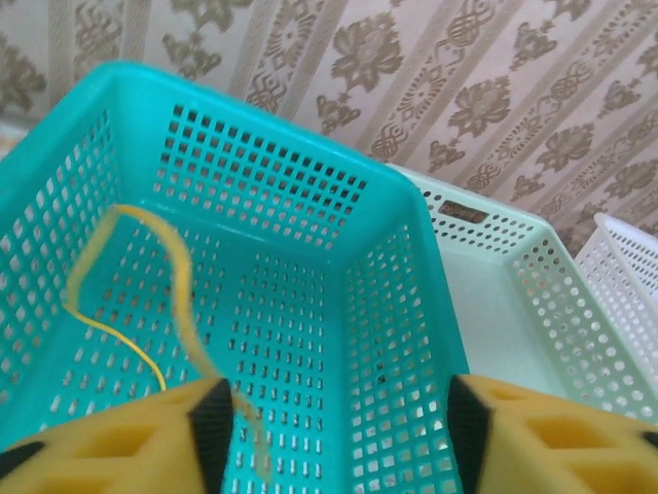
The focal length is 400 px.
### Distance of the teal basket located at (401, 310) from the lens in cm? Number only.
29.3

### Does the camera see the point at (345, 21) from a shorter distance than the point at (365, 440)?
no

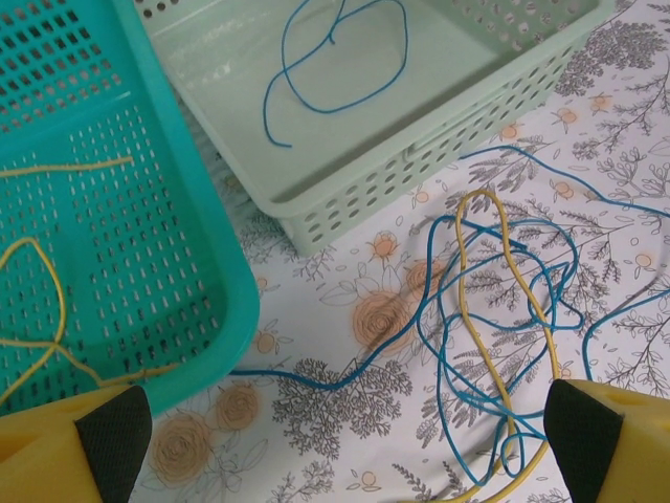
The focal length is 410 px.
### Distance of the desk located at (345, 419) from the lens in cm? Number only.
24.3

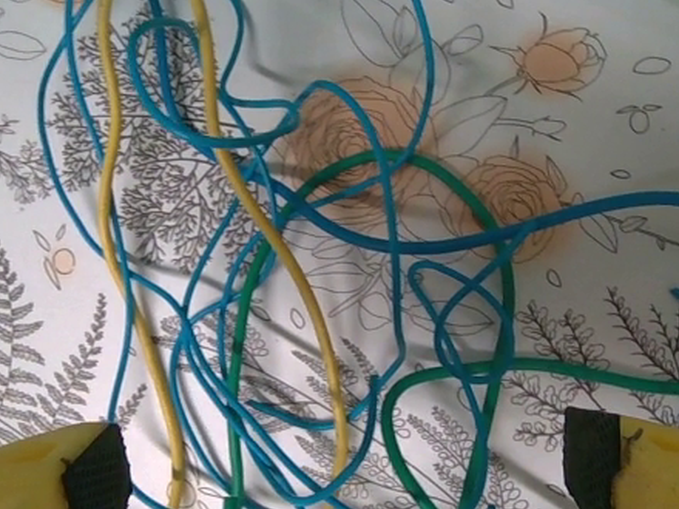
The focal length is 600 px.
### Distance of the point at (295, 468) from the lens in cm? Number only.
15.8

